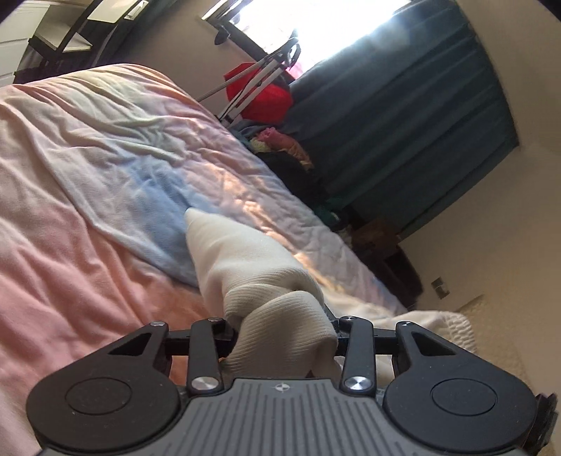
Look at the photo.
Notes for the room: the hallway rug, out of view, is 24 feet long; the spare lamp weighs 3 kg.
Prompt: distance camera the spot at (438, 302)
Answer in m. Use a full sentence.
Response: The depth of the spot at (438, 302) is 1.56 m.

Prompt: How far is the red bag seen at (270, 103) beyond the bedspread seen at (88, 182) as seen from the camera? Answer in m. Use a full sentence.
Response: Along the depth axis, the red bag seen at (270, 103) lies beyond the bedspread seen at (88, 182) by 1.10 m.

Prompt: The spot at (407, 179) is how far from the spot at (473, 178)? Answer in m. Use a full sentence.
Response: Between the spot at (473, 178) and the spot at (407, 179), the distance is 0.67 m.

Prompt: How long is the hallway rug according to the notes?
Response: 24 feet

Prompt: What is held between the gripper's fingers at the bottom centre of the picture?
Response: A crumpled white cloth

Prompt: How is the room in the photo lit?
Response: Bright light comes in from a window at the top, leaving parts of the room in shadow.

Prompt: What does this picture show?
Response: A black two-fingered gripper holds a bunched-up white cloth over a bed with a pastel multicoloured cover, in a tilted view of a room.

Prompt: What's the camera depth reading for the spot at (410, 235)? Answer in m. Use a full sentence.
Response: The estimated depth of the spot at (410, 235) from the camera is 2.05 m.

